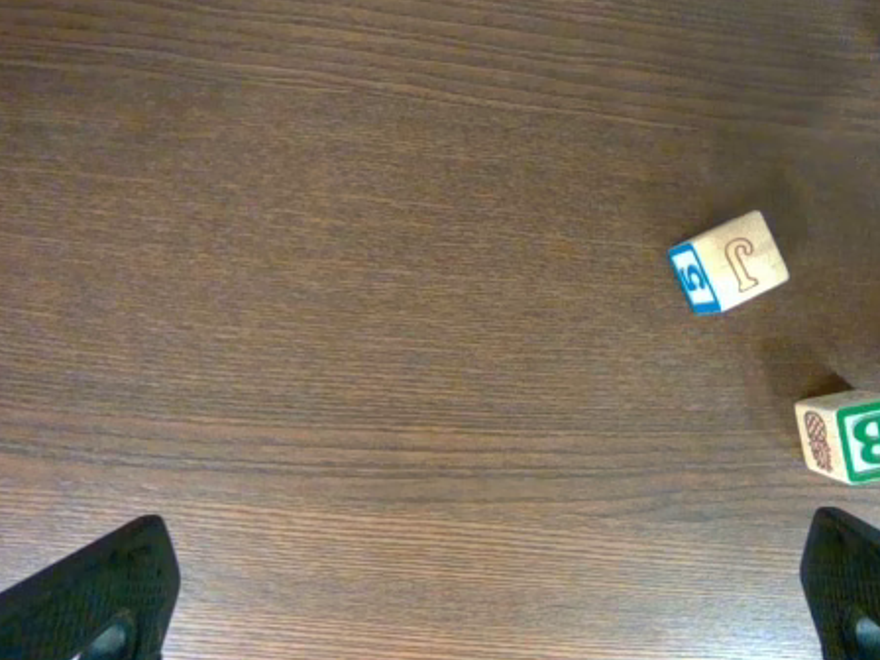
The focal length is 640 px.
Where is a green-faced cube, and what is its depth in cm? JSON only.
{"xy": [857, 439], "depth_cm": 24.6}
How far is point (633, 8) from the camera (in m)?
0.278
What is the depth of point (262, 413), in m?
0.264
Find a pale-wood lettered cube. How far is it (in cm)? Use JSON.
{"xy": [731, 268], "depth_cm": 24.5}
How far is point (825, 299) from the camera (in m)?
0.278
